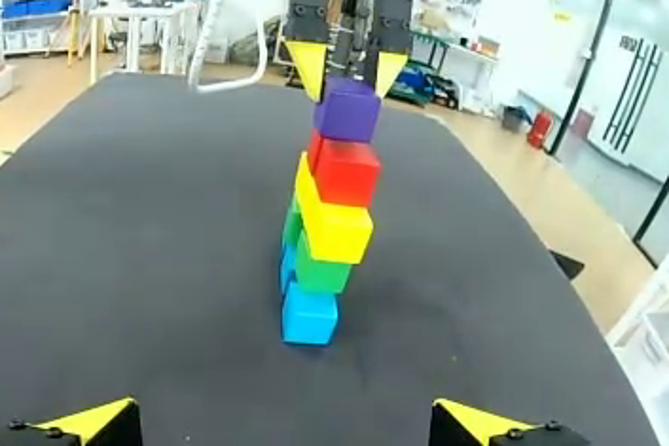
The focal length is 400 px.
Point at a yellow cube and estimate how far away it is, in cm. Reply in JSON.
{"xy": [336, 230], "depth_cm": 23.1}
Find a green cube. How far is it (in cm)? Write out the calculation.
Pixel: (323, 278)
Endpoints: (296, 256), (342, 289)
Size in pixels = sqrt((342 - 296)^2 + (289 - 256)^2) = 57 px
Real size ≈ 3.7 cm
Depth = focal length * real size / size in pixels = 400 * 3.7 / 57 = 26.0 cm
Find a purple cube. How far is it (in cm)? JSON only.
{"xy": [349, 109], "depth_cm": 21.6}
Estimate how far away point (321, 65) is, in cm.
20.6
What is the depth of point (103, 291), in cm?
26.5
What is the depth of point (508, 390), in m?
0.267
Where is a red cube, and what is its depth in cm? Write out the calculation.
Pixel: (345, 169)
Endpoints: (341, 203), (347, 143)
Size in pixels = sqrt((347 - 341)^2 + (203 - 143)^2) = 60 px
Real size ≈ 3.7 cm
Depth = focal length * real size / size in pixels = 400 * 3.7 / 60 = 24.7 cm
